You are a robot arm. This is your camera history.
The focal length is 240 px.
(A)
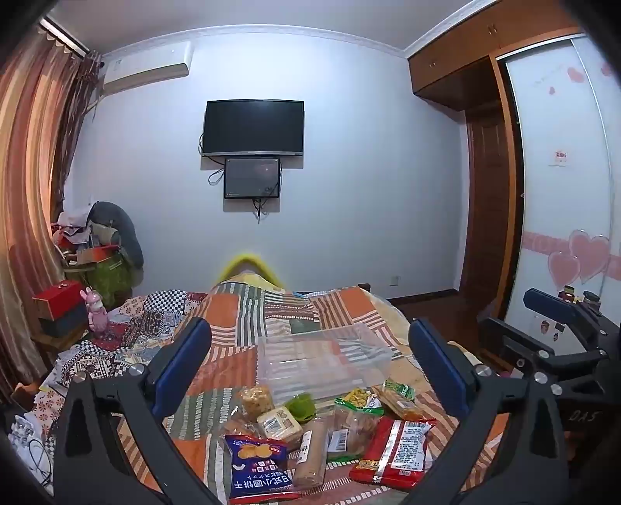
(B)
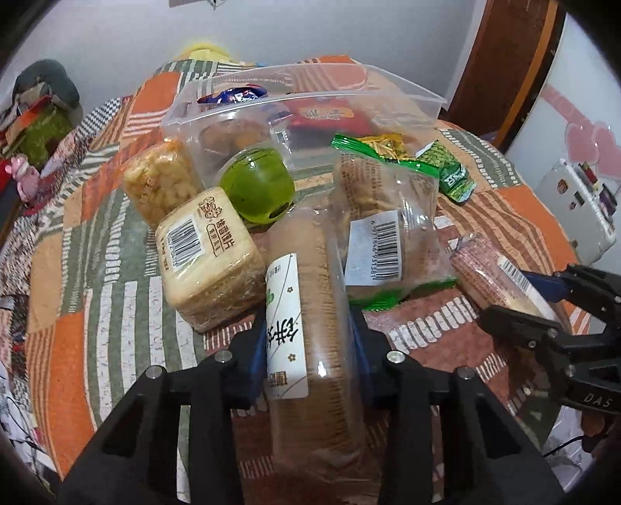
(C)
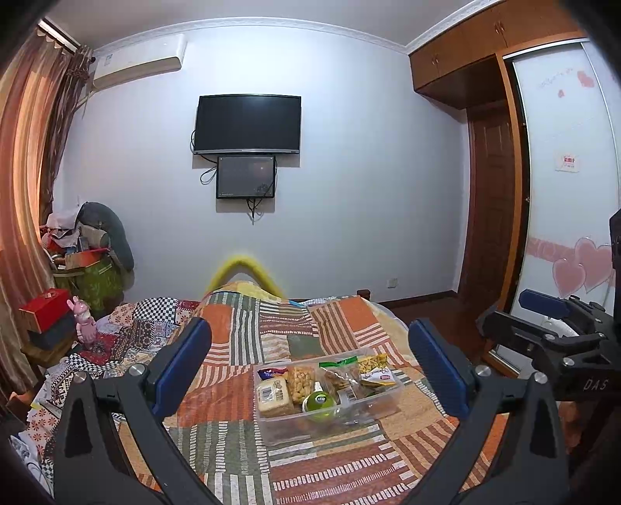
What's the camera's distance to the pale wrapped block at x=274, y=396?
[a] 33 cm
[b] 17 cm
a

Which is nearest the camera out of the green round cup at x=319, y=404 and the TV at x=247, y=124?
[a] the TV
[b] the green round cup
b

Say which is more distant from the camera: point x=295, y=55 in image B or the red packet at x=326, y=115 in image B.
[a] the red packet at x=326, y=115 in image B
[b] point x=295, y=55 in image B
b

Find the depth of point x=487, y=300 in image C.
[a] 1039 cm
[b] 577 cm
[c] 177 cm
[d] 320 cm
c

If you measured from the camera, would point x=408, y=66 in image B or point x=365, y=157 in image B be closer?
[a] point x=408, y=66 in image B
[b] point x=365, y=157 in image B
b

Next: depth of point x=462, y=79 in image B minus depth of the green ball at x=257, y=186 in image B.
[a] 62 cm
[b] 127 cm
b

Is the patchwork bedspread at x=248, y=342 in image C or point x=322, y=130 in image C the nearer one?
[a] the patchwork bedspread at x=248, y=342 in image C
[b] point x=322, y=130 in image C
a

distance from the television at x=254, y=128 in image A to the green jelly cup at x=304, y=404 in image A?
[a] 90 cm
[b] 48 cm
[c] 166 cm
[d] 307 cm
c

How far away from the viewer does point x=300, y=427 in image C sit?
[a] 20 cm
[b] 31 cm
b

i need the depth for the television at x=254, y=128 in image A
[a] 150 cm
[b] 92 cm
a

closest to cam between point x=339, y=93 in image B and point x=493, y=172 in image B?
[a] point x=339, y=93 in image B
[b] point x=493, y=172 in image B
a

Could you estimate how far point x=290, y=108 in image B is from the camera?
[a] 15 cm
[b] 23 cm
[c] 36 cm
a

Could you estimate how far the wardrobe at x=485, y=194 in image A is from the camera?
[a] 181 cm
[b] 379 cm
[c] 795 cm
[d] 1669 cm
a

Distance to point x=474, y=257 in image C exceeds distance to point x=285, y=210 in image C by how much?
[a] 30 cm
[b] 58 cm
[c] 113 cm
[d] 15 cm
a

